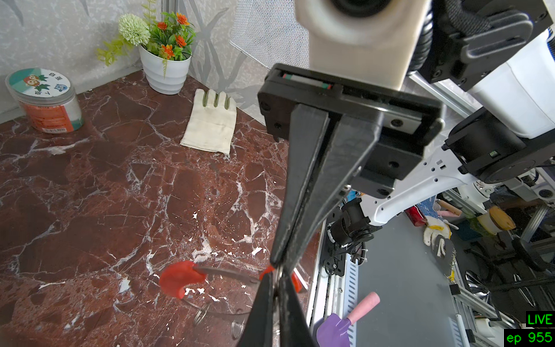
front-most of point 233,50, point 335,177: Point 335,177.
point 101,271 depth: 13 in.
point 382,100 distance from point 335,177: 2 in.
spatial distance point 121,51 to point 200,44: 11 in.
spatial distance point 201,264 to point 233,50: 24 in.
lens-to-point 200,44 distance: 27 in.
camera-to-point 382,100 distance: 4 in.
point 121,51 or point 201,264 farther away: Point 121,51.
